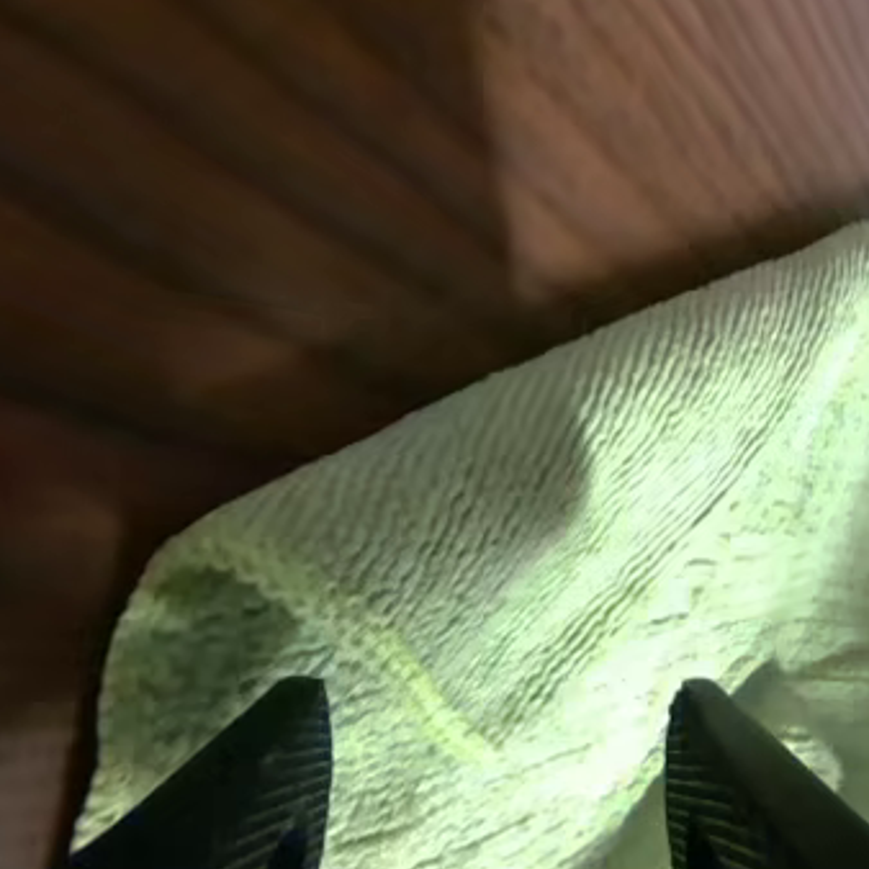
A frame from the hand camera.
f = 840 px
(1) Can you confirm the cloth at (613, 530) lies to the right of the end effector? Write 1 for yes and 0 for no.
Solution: 1
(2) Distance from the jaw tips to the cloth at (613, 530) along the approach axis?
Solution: 3.2 centimeters
